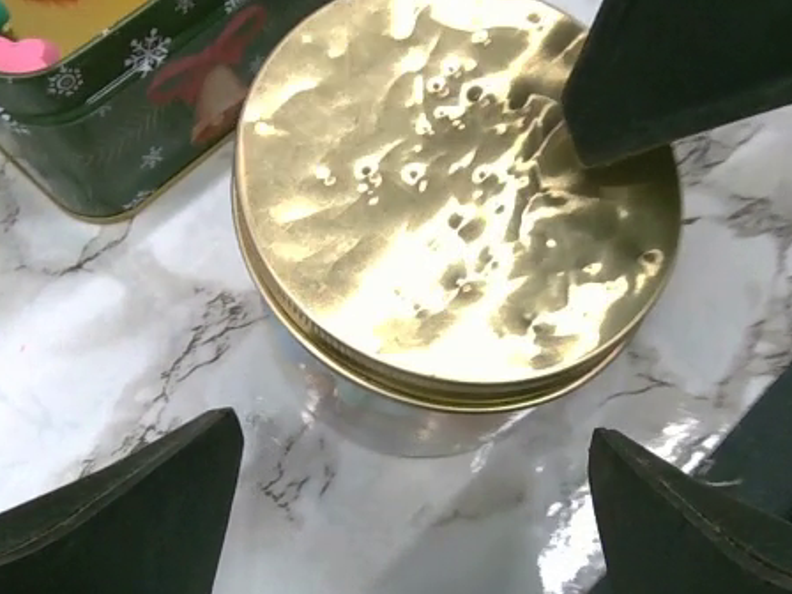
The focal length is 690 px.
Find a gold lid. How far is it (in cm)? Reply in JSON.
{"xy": [426, 230], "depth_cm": 12.0}
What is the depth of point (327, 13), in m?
0.127
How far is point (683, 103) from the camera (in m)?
0.100
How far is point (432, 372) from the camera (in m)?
0.113
